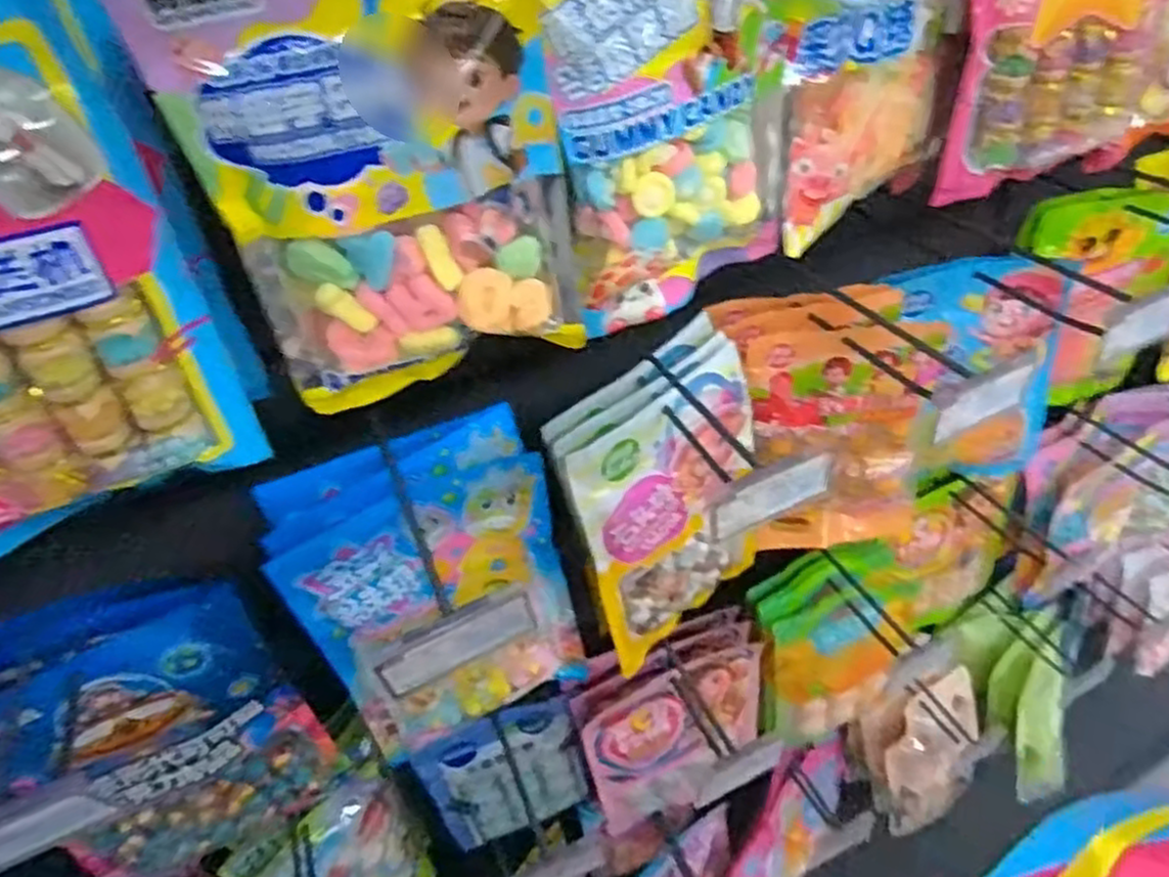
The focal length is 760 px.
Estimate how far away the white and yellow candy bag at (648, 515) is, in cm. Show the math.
Edges: (704, 313), (624, 673)
Actual size: about 29.5 cm
Size in pixels = sqrt((704 - 624)^2 + (673 - 313)^2) = 369 px
Distance from the camera = focal length * actual size / size in pixels = 760 * 29.5 / 369 = 60.8 cm
